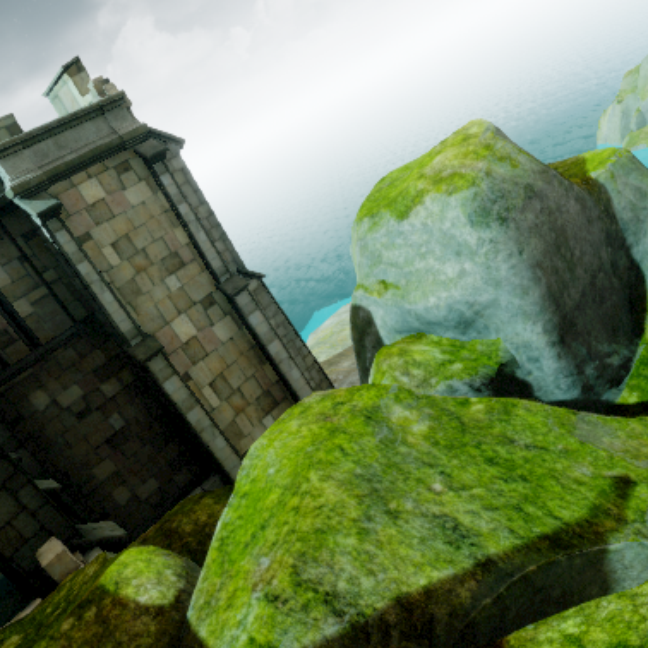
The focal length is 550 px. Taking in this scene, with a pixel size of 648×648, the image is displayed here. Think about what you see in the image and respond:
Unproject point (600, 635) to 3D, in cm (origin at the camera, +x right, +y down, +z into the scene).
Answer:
(110, 123, 205)

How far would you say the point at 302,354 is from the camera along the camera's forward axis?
20.5 m

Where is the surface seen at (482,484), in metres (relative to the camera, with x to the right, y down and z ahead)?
(0.96, 0.98, 3.24)

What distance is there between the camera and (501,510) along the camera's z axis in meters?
3.07

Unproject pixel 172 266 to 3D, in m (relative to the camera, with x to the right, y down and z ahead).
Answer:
(-4.77, -1.74, 17.55)

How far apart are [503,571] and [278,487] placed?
1.44 meters

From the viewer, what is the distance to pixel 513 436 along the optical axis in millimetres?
3585

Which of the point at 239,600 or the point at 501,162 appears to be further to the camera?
the point at 501,162

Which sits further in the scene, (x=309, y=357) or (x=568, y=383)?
(x=309, y=357)

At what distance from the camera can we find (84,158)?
1587 centimetres

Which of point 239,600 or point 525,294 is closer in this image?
point 239,600

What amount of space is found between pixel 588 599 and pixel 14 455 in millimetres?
13817

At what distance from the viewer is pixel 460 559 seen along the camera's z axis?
2.84 m

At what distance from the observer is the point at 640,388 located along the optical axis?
5894 millimetres

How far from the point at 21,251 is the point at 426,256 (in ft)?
45.7

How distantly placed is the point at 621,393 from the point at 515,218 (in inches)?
92.2

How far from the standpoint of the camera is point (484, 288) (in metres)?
5.53

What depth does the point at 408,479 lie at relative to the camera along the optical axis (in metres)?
3.28

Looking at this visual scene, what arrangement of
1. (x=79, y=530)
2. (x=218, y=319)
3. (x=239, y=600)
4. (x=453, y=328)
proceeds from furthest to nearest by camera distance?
1. (x=218, y=319)
2. (x=79, y=530)
3. (x=453, y=328)
4. (x=239, y=600)

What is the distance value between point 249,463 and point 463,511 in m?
1.54

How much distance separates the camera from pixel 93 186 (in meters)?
16.2

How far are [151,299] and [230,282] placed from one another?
270 centimetres

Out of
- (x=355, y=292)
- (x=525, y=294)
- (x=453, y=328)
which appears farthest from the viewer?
(x=355, y=292)
